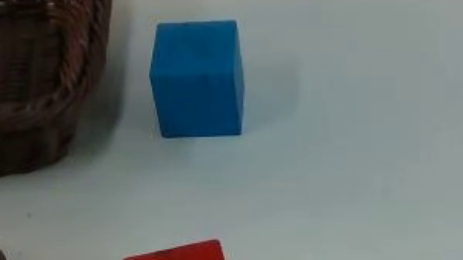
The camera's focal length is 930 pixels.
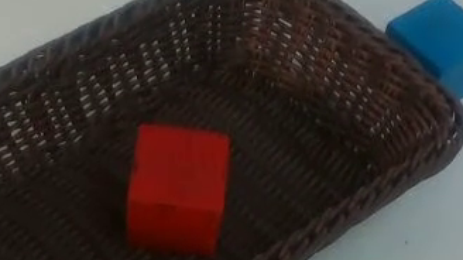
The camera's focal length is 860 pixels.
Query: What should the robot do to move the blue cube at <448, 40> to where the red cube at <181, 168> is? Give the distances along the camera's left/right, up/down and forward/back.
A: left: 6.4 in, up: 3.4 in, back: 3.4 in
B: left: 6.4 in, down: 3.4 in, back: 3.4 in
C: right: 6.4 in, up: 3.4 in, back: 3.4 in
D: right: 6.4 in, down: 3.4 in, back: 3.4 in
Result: B
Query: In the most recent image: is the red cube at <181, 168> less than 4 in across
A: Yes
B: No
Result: A
